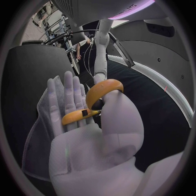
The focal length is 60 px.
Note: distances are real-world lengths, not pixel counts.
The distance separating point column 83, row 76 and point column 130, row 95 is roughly 1790 mm.
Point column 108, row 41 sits 360 mm from the camera.
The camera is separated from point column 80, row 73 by 2410 mm.
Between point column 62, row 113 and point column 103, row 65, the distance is 360 mm.
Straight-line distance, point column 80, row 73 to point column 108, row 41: 2270 mm.
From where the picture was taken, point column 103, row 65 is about 382 mm away.
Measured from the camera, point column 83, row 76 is 2153 mm away.
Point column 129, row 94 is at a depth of 1129 mm.
